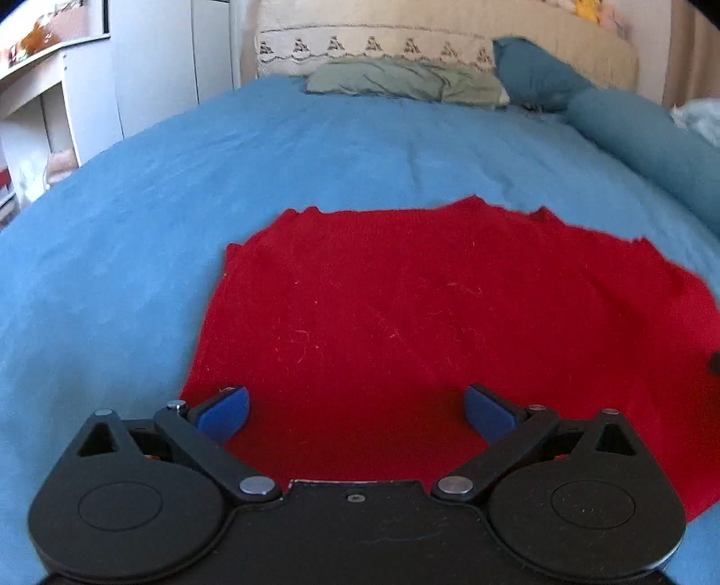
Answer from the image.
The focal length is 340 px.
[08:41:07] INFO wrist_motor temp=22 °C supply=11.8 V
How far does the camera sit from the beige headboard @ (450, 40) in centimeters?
98.6 centimetres

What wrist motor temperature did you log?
22 °C

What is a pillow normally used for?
Resting your head while sleeping

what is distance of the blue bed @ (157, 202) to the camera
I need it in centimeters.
27.9 centimetres

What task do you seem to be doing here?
I seem to be handling a piece of red fabric laid out on a bed, perhaps to fold it.

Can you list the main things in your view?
Red cloth, blue-covered bed, pillows, beige headboard, white furniture, black gripper

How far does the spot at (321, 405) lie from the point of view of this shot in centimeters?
13.7 centimetres

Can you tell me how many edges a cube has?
A cube has 12 edges.

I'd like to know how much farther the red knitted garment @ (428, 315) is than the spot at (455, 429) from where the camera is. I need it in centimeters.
4.6 centimetres

